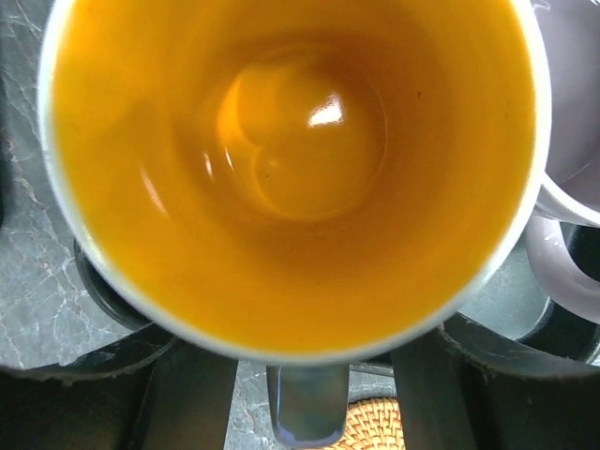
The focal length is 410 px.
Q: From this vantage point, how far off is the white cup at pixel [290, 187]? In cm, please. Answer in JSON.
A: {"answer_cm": 15}
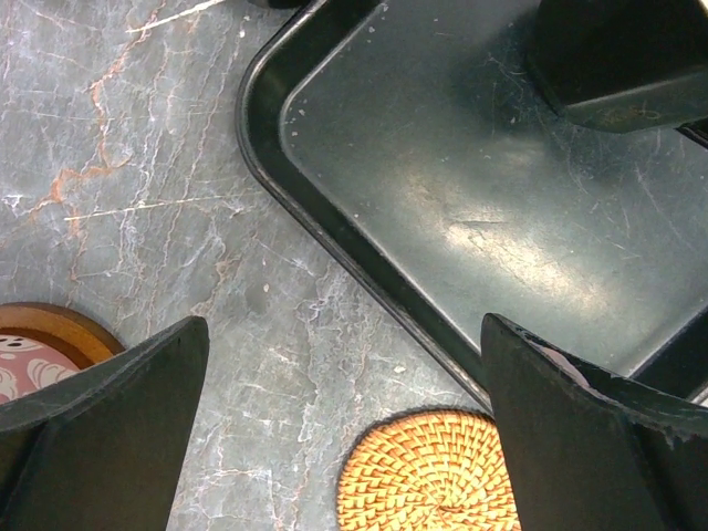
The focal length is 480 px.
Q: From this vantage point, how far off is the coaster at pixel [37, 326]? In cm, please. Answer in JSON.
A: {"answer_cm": 21}
